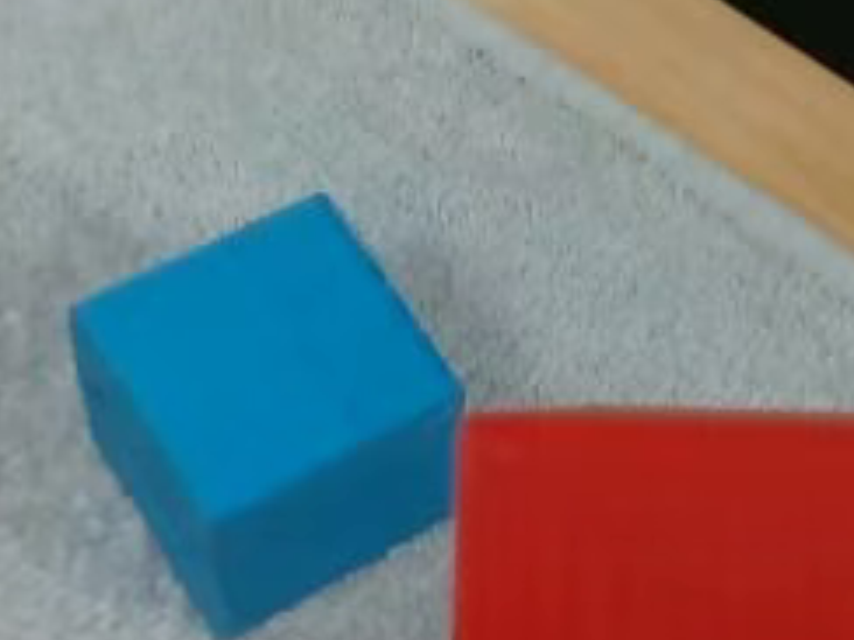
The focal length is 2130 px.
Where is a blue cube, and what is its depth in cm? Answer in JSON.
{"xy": [267, 400], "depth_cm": 28.9}
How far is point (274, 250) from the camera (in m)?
0.301
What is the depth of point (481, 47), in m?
0.376
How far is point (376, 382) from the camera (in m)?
0.293
